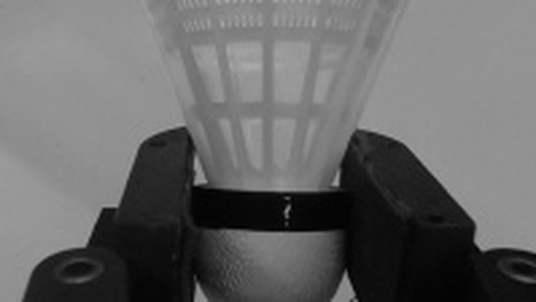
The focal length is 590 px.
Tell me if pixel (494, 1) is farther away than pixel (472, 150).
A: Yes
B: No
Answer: A
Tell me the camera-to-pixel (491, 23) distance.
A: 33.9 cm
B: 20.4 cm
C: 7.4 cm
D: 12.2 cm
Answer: A
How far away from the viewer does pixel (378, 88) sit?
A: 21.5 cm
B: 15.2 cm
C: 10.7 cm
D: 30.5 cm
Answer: D
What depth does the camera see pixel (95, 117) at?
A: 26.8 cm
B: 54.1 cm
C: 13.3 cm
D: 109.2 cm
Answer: A
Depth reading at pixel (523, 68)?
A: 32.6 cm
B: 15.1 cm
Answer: A
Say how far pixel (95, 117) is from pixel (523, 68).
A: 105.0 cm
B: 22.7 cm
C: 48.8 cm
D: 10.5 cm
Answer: B
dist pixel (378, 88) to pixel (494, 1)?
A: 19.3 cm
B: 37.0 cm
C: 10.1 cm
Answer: C
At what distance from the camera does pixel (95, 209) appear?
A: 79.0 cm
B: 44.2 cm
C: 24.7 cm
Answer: C
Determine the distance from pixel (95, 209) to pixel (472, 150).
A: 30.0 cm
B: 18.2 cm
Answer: B
